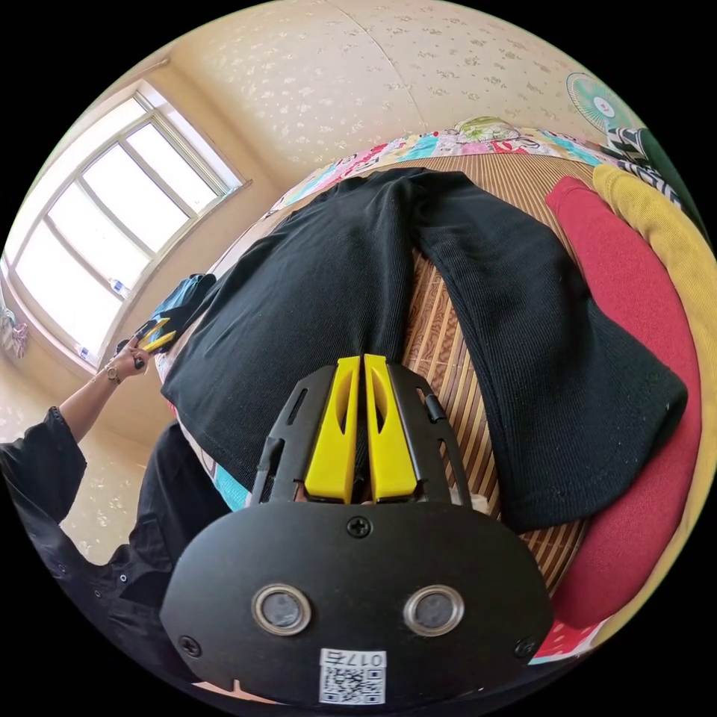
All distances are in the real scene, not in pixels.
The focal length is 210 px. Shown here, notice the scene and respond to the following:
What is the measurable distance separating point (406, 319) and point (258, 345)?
194 mm

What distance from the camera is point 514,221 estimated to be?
170 millimetres

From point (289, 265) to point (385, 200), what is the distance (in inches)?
8.02

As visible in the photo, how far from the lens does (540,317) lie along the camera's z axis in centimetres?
11.7

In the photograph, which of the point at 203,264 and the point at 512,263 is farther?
the point at 203,264

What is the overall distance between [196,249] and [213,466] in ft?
6.01

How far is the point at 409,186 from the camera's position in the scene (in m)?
0.27

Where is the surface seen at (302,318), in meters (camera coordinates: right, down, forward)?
(-0.066, -0.057, 0.247)

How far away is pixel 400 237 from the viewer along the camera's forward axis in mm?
236

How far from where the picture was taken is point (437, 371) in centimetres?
16.4

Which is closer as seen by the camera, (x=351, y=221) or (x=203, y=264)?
(x=351, y=221)

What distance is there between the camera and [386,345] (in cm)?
18.5

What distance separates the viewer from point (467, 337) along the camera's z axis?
5.80 inches

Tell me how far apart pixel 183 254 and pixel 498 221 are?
1.94m

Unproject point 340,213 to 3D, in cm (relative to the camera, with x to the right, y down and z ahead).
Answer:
(-3.5, -32.0, 37.9)

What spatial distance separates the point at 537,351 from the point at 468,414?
0.07m

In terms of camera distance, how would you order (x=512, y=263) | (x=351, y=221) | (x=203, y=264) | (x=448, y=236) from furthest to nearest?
(x=203, y=264) > (x=351, y=221) > (x=448, y=236) > (x=512, y=263)

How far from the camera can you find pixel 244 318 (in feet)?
1.07

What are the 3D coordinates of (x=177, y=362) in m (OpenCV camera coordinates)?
(-0.440, -0.006, 0.403)

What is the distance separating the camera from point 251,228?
40.78 inches

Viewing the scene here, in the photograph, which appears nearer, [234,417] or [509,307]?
[509,307]

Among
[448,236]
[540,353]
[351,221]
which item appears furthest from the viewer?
[351,221]

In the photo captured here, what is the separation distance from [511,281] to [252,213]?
2.16m
